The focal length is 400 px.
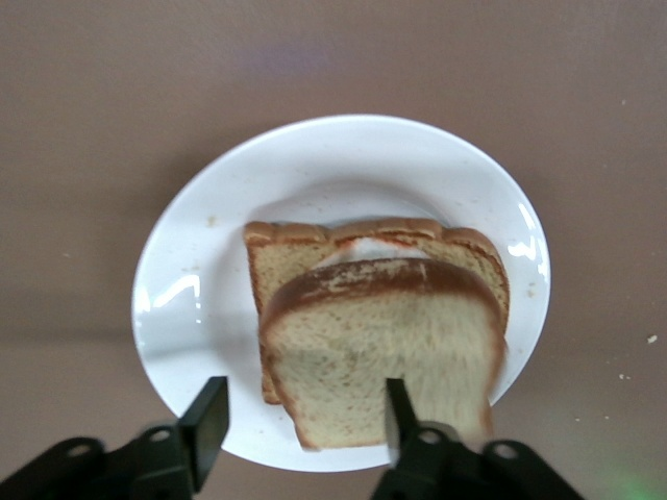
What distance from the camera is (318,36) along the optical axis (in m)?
0.190

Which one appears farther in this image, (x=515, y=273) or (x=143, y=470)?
(x=515, y=273)

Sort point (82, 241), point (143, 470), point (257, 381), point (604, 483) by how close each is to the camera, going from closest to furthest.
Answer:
point (143, 470)
point (82, 241)
point (257, 381)
point (604, 483)

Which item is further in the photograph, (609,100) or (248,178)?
(609,100)

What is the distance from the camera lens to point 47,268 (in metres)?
0.220

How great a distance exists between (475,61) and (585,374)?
9.64 inches

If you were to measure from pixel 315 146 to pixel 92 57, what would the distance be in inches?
4.32

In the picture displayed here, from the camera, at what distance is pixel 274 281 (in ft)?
0.670

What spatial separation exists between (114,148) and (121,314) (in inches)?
3.82

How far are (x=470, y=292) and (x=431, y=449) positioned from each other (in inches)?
3.01

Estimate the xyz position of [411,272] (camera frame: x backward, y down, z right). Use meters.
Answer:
(-0.164, 0.008, 0.030)

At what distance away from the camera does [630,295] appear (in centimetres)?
27.7

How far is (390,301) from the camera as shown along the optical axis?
165 mm

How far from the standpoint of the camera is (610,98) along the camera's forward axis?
21.8 cm

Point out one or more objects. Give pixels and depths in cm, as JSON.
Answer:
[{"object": "egg-bearing slice", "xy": [273, 255], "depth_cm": 20.0}, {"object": "white plate", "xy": [187, 259], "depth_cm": 20.1}]

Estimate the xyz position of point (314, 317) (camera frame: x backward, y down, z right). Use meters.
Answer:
(-0.165, 0.027, -0.009)

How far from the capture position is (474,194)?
0.662 ft

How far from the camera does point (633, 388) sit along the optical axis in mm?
316
